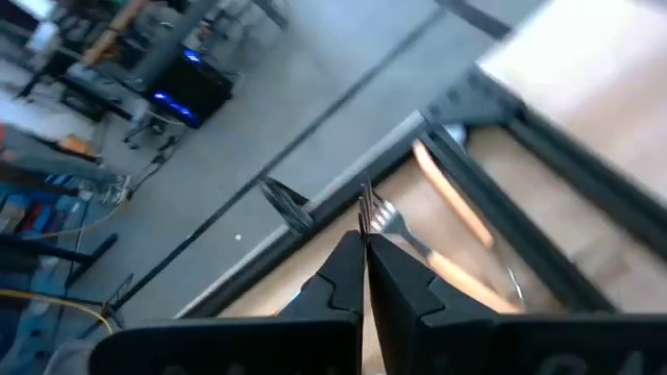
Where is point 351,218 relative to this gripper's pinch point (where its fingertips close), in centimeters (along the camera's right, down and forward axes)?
(0.1, 1.2, 21.8)

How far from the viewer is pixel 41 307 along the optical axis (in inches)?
116.38

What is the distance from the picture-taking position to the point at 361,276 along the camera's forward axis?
73 millimetres

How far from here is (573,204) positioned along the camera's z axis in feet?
0.730

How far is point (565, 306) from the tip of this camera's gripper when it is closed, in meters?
0.150

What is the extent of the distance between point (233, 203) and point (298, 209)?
6.093 feet

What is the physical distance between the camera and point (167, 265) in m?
2.224

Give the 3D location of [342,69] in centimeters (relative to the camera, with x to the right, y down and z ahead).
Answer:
(1.5, -71.3, 204.3)

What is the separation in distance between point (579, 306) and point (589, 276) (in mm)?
27

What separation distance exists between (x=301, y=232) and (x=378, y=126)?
54.24 inches

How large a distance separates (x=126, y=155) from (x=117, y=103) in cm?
75.8

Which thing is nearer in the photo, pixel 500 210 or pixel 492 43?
pixel 500 210

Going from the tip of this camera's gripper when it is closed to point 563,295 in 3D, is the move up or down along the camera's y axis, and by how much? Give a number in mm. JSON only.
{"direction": "down", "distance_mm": 43}

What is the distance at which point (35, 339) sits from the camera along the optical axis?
2.776 metres

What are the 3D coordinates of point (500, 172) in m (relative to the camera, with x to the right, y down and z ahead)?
(0.125, -0.011, 0.262)

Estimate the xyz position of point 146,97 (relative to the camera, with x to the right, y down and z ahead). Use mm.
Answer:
(-1526, -707, 2644)

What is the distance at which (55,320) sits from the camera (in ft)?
9.400

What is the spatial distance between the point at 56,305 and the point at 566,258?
397.6cm

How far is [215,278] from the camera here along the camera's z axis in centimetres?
186.6

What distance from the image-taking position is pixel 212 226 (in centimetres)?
211.8

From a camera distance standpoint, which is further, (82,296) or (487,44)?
(82,296)

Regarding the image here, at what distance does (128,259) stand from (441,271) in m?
2.946

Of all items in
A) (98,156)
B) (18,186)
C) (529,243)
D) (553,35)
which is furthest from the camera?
(98,156)

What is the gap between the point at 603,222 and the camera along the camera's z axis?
0.685 ft

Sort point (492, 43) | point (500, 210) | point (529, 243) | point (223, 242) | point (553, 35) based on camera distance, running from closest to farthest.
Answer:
point (529, 243), point (500, 210), point (553, 35), point (492, 43), point (223, 242)

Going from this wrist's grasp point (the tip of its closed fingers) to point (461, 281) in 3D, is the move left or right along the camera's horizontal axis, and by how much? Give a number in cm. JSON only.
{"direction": "right", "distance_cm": 7.3}

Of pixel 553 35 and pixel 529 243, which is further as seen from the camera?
pixel 553 35
